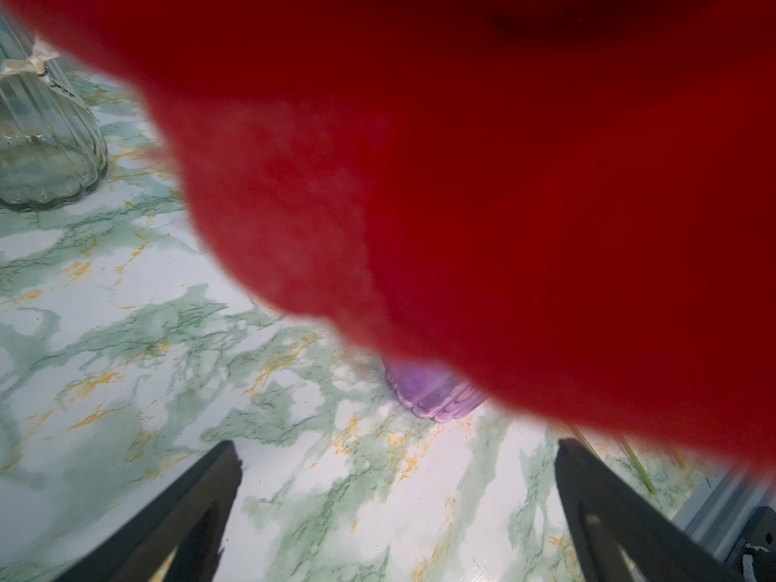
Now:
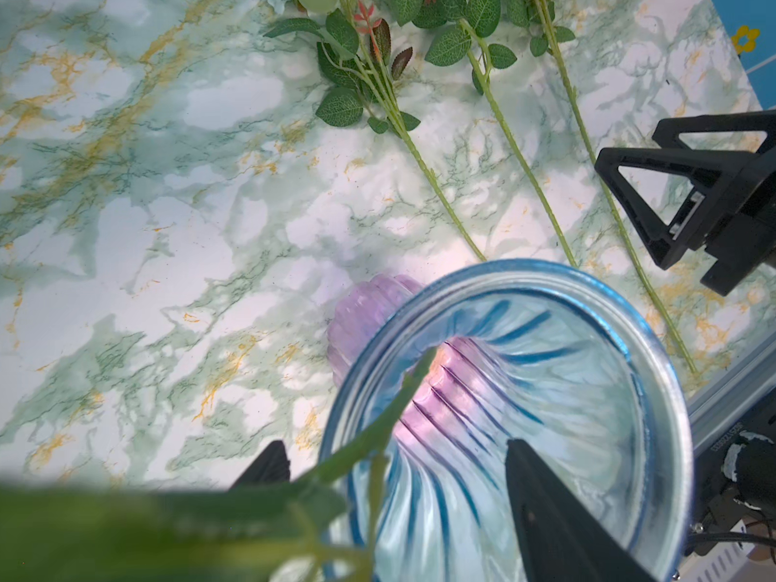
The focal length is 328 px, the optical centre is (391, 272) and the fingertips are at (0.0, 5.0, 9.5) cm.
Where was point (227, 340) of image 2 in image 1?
[293, 330]
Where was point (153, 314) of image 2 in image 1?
[240, 293]
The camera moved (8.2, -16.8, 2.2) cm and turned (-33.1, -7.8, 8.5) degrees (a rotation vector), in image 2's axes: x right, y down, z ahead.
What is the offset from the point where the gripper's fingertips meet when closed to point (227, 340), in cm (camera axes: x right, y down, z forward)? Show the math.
Same point in image 1: (293, 330)
Lens distortion: small
Corrected for the turn = (293, 330) rotated by (33.1, 7.8, -8.5) degrees = (332, 146)
Shift in y = 146 - 340 = -194 px
Pixels from centre = 146 - 272 = -126 px
Depth = (focal length * move down - pixels from centre * move ahead) / shift = (328 * (-16.8) - (-126) * 2.2) / (-194) = (-5510.4 - (-277.2)) / (-194) = -5233.2 / (-194) = 27.0 cm
Right of the camera ~ -13.5 cm
Down from the camera ~ 5.3 cm
Offset = (right, down, depth) - fingertips = (-13.5, 5.3, 27.0) - (0.0, 5.0, 9.5) = (-13.5, 0.3, 17.5) cm
Between the fingers? no
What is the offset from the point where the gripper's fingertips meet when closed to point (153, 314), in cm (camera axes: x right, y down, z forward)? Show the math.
Same point in image 1: (240, 293)
Lens distortion: small
Corrected for the turn = (240, 293) rotated by (33.1, 7.8, -8.5) degrees = (268, 114)
Shift in y = 114 - 314 = -200 px
Pixels from centre = 114 - 272 = -158 px
Depth = (focal length * move down - pixels from centre * move ahead) / shift = (328 * (-16.8) - (-158) * 2.2) / (-200) = (-5510.4 - (-347.6)) / (-200) = -5162.8 / (-200) = 25.8 cm
Right of the camera ~ -18.9 cm
Down from the camera ~ 3.1 cm
Offset = (right, down, depth) - fingertips = (-18.9, 3.1, 25.8) - (0.0, 5.0, 9.5) = (-18.9, -1.9, 16.3) cm
Between the fingers? no
